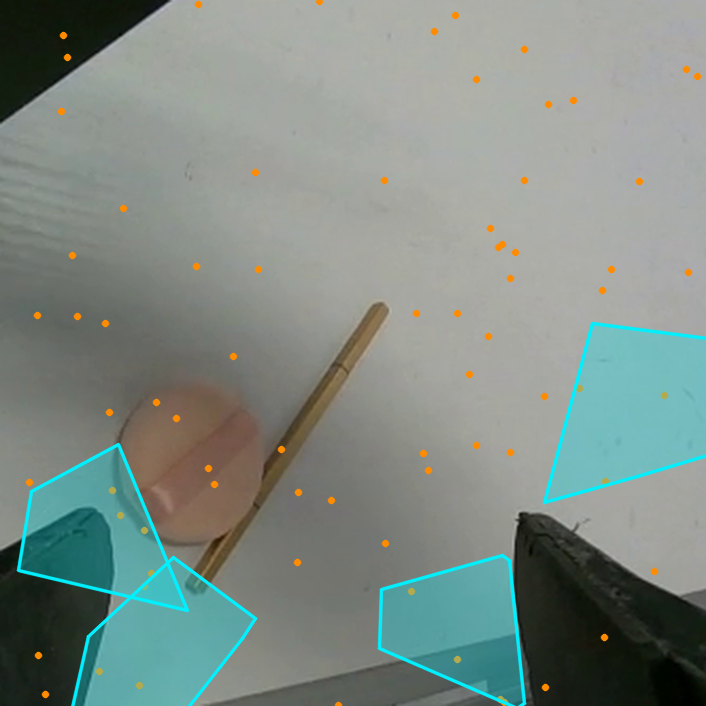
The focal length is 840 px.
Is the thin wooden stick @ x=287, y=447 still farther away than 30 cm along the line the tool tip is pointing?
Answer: No
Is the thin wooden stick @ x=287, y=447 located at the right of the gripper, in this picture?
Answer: No
